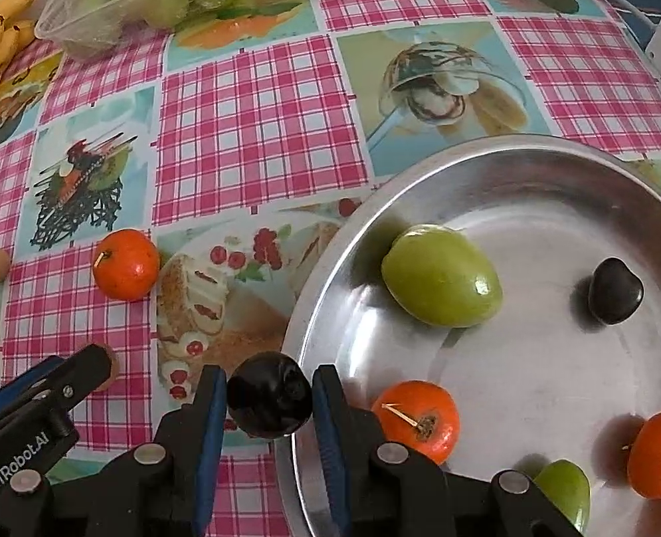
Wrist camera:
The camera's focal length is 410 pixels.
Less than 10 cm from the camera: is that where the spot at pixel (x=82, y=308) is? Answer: no
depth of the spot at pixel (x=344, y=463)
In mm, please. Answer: 77 mm
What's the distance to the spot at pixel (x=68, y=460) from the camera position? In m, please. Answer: 0.178 m
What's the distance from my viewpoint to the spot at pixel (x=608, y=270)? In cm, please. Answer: 16.2 cm
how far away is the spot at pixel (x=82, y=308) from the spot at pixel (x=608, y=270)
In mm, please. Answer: 283 mm
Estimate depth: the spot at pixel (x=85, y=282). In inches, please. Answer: 8.4 in
